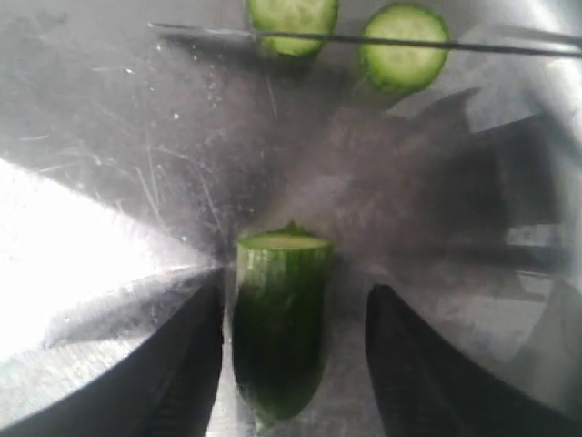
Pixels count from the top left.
Report the distance the cucumber @ (396, 68) lies ahead of the fingertips along the gripper's heading. (in meters) Round it. Digits only.
=> 0.03
How far past the fingertips, in the pointing direction, is the vegetable @ (285, 15)? (in meters) Round it. Digits only.
=> 0.03
how much the gripper must go left-right, up-down and front-back for touching the knife @ (178, 27)? (in meters) Round it. Digits only. Positive means right and down and forward.
=> -0.03, -0.07, 0.03
Work out how far left or right the cucumber @ (396, 68) is from the claw. (in meters) Round it. Digits only. Count right as positive.
=> 0.03
What would it take, sideways and vertically, for the arm to point at the vegetable @ (285, 15)? (in meters) Round it. Digits only. Count right and down as positive.
=> 0.00, -0.08
